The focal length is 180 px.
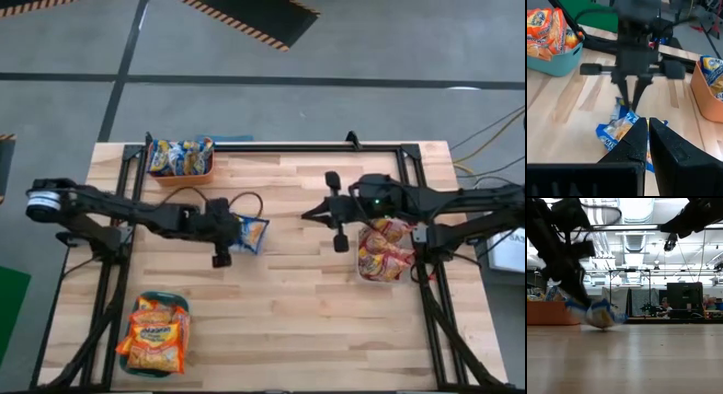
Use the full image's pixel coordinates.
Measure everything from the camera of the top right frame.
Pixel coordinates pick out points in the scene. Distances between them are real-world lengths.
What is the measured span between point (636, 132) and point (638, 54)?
21.1 centimetres

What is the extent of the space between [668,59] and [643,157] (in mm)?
634

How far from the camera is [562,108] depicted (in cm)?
40.4

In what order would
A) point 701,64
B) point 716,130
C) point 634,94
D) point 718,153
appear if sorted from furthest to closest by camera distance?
1. point 701,64
2. point 716,130
3. point 718,153
4. point 634,94

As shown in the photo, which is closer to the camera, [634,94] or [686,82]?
[634,94]

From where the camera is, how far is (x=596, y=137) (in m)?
0.363

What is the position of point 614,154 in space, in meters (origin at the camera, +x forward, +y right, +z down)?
(0.064, -0.004, 0.020)

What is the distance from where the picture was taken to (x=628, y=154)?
64mm

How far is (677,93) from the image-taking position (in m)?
0.532

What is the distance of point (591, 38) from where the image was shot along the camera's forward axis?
0.633 metres

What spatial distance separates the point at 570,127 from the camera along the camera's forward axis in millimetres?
370

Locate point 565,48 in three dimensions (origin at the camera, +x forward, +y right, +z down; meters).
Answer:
(0.477, -0.156, -0.130)

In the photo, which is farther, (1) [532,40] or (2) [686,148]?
(1) [532,40]

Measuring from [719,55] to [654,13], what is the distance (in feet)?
10.839

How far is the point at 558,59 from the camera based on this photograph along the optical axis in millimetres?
439

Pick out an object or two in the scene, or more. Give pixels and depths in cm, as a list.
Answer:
- teal bin [558,66]: 45.4 cm

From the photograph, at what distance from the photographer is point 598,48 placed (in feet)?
2.025

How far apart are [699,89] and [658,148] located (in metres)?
0.465
